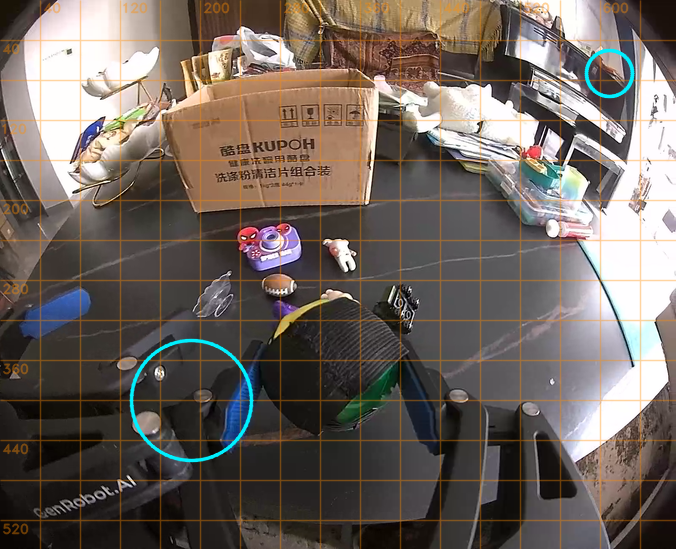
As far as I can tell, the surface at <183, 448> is 5 cm from the camera.
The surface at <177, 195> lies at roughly 36 cm from the camera.
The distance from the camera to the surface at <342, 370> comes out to 9 cm.
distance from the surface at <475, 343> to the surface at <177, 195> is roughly 46 cm
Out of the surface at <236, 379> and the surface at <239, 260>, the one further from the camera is the surface at <239, 260>.
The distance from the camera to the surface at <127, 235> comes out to 31 cm.
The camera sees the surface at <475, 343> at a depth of 20 cm.
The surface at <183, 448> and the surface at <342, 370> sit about 6 cm from each other.
